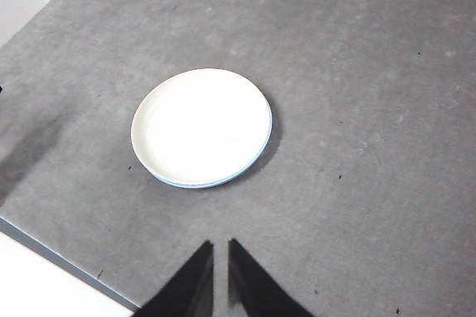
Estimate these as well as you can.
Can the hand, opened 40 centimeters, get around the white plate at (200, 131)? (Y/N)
Y

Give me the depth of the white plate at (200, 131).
Somewhere near 54.2 centimeters.

